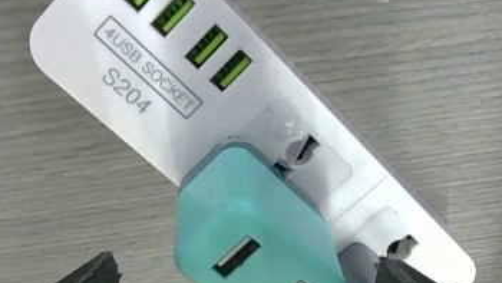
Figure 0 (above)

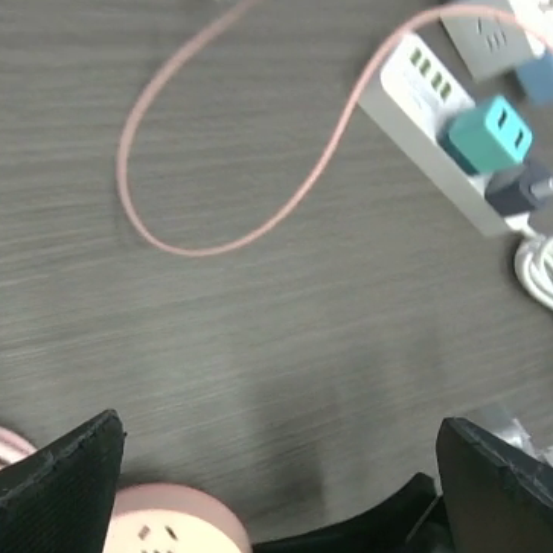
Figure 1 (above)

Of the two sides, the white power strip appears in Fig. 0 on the left.
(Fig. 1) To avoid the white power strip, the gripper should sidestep left.
